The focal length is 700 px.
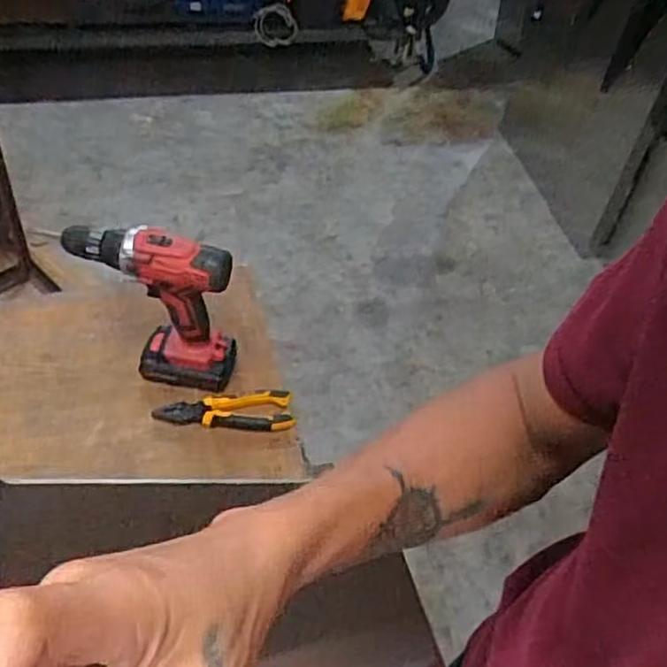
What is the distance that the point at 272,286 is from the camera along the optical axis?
7.150 feet

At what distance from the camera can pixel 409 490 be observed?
1.179 ft

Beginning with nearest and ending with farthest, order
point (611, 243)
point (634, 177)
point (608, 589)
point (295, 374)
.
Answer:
point (608, 589), point (295, 374), point (634, 177), point (611, 243)

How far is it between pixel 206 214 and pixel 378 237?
1.996ft

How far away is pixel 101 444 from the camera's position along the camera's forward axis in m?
0.817

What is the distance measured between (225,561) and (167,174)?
250.4cm

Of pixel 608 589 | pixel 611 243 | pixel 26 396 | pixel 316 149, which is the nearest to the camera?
pixel 608 589

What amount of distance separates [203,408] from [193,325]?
10.0 centimetres

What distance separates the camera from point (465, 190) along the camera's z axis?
274.6 centimetres

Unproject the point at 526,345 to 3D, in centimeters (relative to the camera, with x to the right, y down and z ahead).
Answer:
(61.4, 3.8, 223.8)

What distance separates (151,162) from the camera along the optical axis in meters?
2.658

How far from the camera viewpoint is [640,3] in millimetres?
2080

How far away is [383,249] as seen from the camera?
7.984ft

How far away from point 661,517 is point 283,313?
1.864 meters

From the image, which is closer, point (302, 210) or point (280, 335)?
point (280, 335)

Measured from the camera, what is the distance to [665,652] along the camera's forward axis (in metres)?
0.284

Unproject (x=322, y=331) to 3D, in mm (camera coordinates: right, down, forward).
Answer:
(-33, -7, 2120)

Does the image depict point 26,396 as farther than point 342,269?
No

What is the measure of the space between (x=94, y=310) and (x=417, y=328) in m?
1.332

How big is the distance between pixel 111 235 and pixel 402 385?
4.478 feet

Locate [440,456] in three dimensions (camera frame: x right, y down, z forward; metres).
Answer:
(0.057, 0.065, 0.376)

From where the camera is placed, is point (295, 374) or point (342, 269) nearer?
point (295, 374)

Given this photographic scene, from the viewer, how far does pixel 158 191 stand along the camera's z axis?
2543 millimetres
